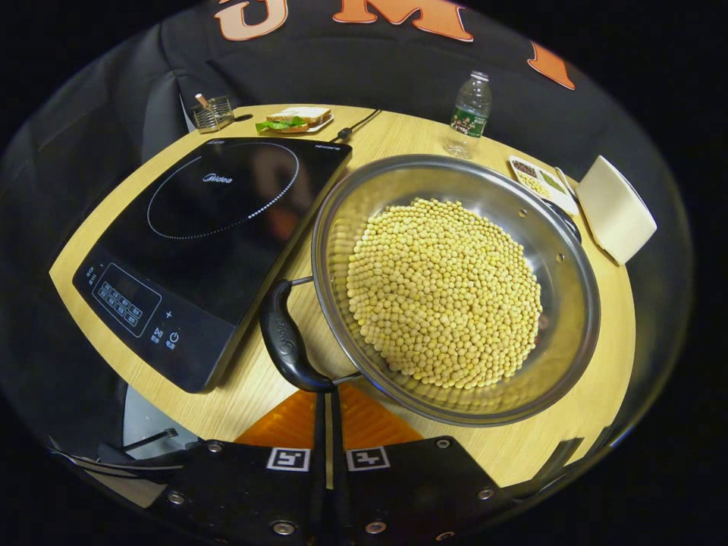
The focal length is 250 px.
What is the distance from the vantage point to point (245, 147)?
0.267m

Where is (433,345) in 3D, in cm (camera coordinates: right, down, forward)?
(5.9, 6.7, 18.9)

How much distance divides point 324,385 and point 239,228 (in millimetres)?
164

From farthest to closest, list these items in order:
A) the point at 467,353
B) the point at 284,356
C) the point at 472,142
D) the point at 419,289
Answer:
the point at 472,142
the point at 419,289
the point at 467,353
the point at 284,356

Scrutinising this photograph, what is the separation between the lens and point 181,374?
0.401ft

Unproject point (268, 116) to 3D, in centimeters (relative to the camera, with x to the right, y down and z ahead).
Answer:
(-16.5, -34.7, 35.0)

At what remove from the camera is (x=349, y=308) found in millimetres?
195

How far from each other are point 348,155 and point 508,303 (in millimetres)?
265

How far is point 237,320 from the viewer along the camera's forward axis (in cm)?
15.2

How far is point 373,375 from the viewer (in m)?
0.123

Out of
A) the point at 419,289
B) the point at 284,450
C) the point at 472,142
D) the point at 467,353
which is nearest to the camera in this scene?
the point at 284,450

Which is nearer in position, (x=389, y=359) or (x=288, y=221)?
(x=389, y=359)

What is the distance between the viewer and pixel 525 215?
0.757 feet

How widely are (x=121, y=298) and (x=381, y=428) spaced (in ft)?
0.795

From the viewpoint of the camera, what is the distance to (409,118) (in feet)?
1.658

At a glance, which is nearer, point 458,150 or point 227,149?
point 227,149

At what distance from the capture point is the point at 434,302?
0.694 feet

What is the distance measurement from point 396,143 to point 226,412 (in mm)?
517

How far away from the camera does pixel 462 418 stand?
0.379 feet

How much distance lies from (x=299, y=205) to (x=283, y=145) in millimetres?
141

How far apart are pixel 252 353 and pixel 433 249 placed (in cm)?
20.5

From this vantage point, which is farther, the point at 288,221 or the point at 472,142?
the point at 472,142

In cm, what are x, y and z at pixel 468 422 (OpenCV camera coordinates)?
(7.0, 10.1, 11.3)
